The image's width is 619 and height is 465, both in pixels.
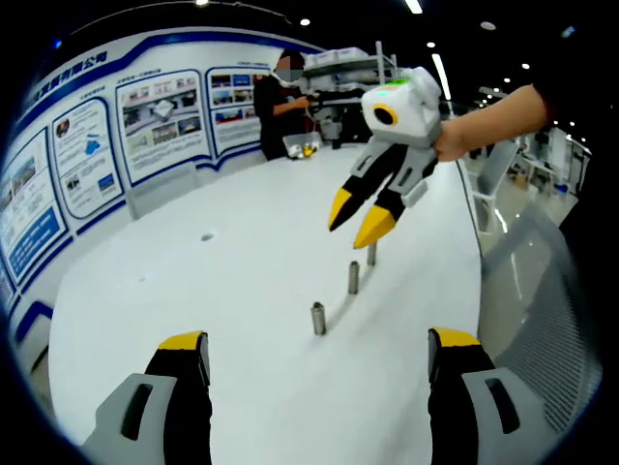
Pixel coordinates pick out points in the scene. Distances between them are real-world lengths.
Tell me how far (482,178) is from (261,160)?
2.484 metres

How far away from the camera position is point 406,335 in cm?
23.0

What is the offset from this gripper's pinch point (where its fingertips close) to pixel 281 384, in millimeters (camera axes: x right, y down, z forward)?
(-42, 113, 78)

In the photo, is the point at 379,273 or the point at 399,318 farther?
the point at 379,273

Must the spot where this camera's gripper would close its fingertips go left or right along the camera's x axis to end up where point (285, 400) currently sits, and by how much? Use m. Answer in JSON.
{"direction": "left", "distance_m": 0.036}

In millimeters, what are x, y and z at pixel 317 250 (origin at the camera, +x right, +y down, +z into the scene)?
(6, 26, 410)

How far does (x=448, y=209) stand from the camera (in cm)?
51.5

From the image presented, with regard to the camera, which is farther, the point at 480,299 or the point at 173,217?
the point at 173,217

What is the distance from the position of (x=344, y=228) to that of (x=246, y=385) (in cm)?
37.8

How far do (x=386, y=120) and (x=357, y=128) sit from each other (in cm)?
228.3

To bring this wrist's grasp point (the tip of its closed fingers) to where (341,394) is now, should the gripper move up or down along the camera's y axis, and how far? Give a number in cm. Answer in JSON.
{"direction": "down", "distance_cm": 11.6}

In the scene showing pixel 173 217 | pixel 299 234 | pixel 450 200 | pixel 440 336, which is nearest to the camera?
pixel 440 336

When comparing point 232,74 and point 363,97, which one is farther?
point 232,74

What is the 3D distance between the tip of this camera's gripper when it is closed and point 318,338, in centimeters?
15.0

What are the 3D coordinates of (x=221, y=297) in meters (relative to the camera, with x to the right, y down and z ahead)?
(-0.158, 0.103, 0.315)

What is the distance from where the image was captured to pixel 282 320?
275 millimetres

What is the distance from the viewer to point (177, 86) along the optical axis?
4.278 feet

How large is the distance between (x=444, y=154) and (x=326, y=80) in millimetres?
3715

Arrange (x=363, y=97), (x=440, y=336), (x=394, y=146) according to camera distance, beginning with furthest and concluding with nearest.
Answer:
(x=394, y=146) → (x=363, y=97) → (x=440, y=336)

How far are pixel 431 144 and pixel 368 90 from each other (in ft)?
8.408

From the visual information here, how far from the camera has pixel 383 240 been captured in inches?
16.45

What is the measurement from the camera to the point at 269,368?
0.693 ft

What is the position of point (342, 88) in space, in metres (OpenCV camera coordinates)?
(0.367, -1.932, 2.139)

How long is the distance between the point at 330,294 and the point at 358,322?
0.216 ft

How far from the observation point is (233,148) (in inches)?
85.40

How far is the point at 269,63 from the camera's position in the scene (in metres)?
2.000

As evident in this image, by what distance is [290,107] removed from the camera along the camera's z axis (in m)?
1.320
